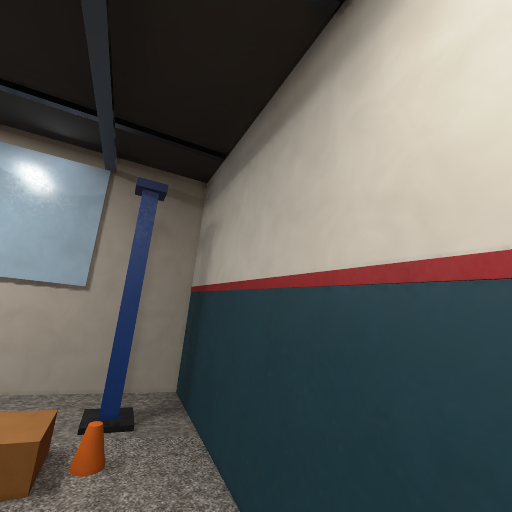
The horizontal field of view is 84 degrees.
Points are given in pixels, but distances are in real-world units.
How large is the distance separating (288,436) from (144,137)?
139.52 inches

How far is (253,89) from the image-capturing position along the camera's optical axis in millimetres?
2563

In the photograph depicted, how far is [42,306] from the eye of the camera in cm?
353.1

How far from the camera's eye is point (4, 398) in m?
3.20

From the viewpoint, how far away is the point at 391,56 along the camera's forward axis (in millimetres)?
1314

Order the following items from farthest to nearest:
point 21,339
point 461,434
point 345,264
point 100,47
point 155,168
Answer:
point 155,168
point 21,339
point 100,47
point 345,264
point 461,434

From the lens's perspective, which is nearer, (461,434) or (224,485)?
(461,434)

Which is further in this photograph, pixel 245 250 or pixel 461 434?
pixel 245 250

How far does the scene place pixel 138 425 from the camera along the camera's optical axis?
289.1 cm

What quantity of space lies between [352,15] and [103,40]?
165.1 centimetres

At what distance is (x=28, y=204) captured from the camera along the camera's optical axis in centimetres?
355.1

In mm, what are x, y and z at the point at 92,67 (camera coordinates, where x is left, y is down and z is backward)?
(1273, -1468, -2191)

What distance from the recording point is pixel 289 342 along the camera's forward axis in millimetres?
1653

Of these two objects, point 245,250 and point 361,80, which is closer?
point 361,80

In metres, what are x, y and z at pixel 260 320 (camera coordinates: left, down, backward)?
(-0.033, 0.468, -2.039)

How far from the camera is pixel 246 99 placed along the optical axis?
2695 mm

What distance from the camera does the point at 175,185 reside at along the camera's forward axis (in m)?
4.44

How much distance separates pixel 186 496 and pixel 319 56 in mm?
3151

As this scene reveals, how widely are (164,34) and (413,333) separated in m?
2.57

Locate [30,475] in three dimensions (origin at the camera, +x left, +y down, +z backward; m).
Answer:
(1.418, 1.380, -1.769)

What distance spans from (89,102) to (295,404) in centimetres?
345.8

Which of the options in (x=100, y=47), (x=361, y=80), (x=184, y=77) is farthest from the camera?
(x=184, y=77)

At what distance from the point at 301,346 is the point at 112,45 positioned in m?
2.70
